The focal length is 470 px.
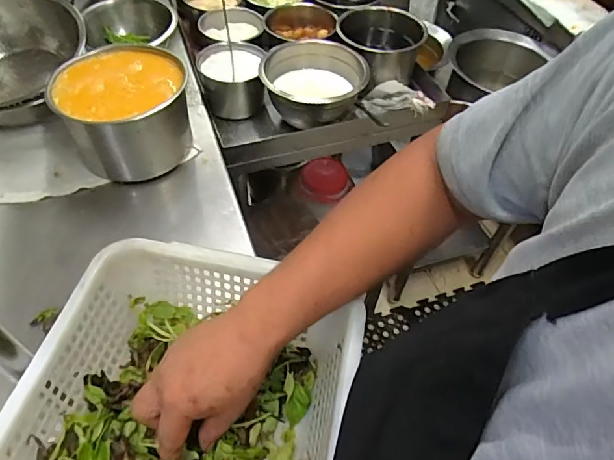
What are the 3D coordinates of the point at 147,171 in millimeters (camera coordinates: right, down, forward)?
(-227, -83, 655)

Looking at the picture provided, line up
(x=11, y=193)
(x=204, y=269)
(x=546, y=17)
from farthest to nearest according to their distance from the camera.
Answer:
(x=546, y=17) → (x=11, y=193) → (x=204, y=269)

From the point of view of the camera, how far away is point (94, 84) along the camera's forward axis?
0.597 metres

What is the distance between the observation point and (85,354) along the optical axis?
1.440 ft

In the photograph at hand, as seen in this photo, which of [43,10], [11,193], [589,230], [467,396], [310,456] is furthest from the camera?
[43,10]

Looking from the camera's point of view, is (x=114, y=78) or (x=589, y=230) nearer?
(x=589, y=230)

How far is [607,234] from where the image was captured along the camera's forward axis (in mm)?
222

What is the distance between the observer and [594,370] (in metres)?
0.213

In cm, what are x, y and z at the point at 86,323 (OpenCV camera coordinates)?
(-20.5, 8.6, 43.6)

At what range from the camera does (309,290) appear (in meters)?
0.389

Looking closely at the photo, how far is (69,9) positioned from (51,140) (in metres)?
0.204

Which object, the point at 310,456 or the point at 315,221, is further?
the point at 315,221

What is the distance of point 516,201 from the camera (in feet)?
1.098

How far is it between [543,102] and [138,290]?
1.326 ft

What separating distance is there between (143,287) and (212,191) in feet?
0.680

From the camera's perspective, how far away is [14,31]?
27.52 inches

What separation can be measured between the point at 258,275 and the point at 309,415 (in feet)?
0.466

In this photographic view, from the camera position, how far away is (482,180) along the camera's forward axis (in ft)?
1.104

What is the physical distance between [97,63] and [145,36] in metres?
0.240

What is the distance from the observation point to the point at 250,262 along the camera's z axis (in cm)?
46.1

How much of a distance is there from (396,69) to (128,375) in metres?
0.647

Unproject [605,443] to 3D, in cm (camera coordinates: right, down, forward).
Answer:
(12.7, 9.1, 21.1)

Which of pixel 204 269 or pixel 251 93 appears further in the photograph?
pixel 251 93
